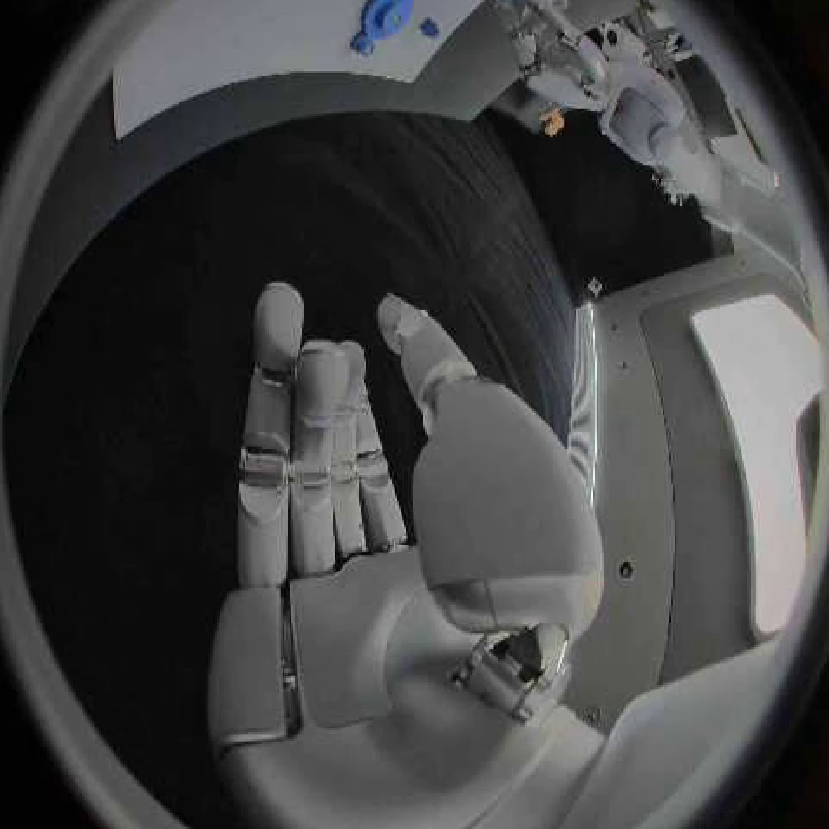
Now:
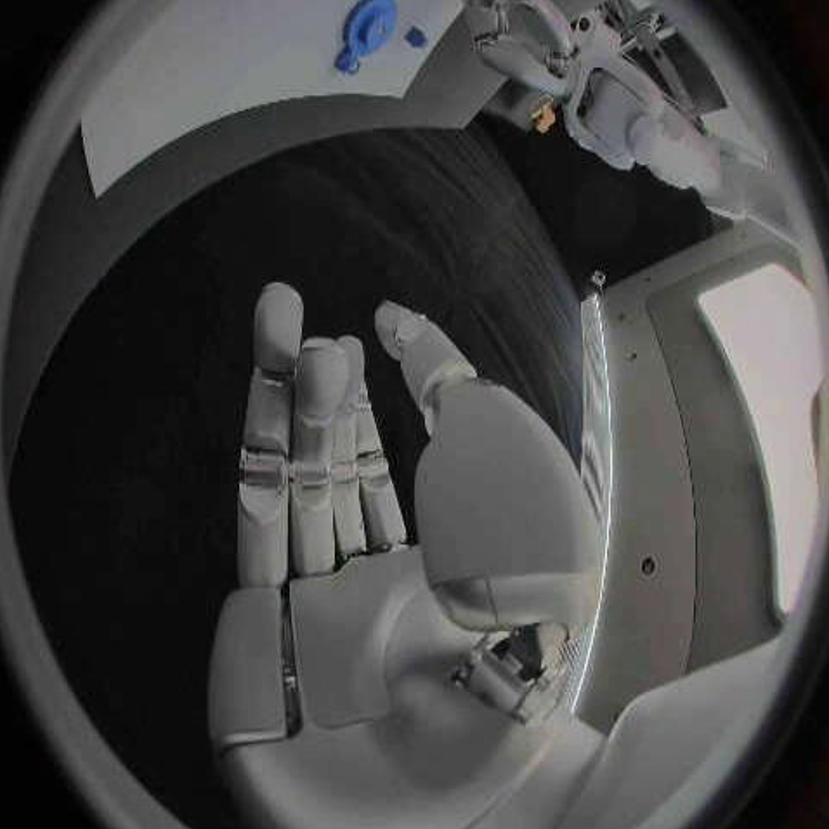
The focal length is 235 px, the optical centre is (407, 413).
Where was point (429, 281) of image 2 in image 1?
[426, 269]
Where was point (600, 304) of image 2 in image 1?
[595, 312]
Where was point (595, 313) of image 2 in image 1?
[589, 319]
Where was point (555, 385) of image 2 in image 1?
[545, 386]
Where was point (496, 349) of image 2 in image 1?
[489, 343]
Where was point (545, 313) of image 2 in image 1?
[539, 313]
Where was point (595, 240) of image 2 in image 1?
[595, 248]
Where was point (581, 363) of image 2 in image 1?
[572, 367]
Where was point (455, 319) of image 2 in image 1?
[450, 309]
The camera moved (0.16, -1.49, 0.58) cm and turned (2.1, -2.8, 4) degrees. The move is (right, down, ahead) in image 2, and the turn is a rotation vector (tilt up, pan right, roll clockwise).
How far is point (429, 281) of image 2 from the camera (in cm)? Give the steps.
In image 1: (426, 269)
Lens distortion: too large to triangulate
Depth ≈ 83.5 cm
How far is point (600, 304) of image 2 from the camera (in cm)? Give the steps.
In image 1: (595, 312)
Lens distortion: too large to triangulate
Depth ≈ 199.6 cm
